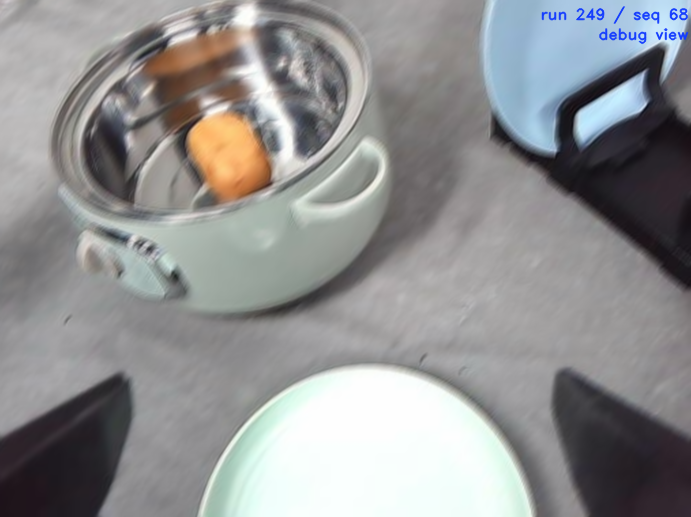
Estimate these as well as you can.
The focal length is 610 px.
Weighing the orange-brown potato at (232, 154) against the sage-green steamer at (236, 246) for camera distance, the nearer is the sage-green steamer.
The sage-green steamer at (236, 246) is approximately 223 millimeters in width.
